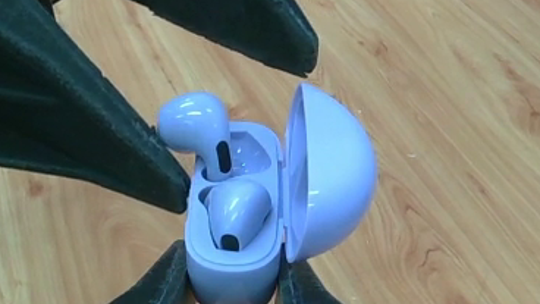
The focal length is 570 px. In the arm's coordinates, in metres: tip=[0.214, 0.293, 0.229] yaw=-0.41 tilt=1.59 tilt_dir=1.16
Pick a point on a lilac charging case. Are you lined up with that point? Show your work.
Lilac charging case: at (319, 178)
Going straight down, the gripper lands at: (236, 257)
Offset right in the image ≈ 0.014 m
Offset up in the image ≈ -0.011 m (as if seen from straight overhead; perspective puts the point's pixel above the landing spot)
Image right, in the arm's axes = (cos(yaw), sin(yaw)) = (cos(-0.41), sin(-0.41)) = (0.917, -0.399)
Image up, in the arm's axes = (-sin(yaw), cos(yaw)) = (0.399, 0.917)
Move = offset right × image right + offset up × image up = 0.014 × (0.917, -0.399) + (-0.011) × (0.399, 0.917) = (0.008, -0.016) m
Goal = tip + move = (0.214, 0.293) + (0.008, -0.016) = (0.222, 0.277) m
Length of the move = √(0.008² + (-0.016)²) = 0.018 m
Lined up (within 0.02 m)? 0.018 < 0.02, so yes
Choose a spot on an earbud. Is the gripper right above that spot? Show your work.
Earbud: at (192, 119)
Going straight down, the gripper lands at: (236, 257)
Offset right in the image ≈ -0.012 m
Offset up in the image ≈ 0.009 m
Image right, in the arm's axes = (cos(yaw), sin(yaw)) = (cos(-0.41), sin(-0.41)) = (0.917, -0.399)
Image up, in the arm's axes = (-sin(yaw), cos(yaw)) = (0.399, 0.917)
Move = offset right × image right + offset up × image up = -0.012 × (0.917, -0.399) + 0.009 × (0.399, 0.917) = (-0.007, 0.013) m
Goal = tip + move = (0.214, 0.293) + (-0.007, 0.013) = (0.207, 0.306) m
Length of the move = √((-0.007)² + 0.013²) = 0.015 m
Lined up (within 0.02 m)? 0.015 < 0.02, so yes
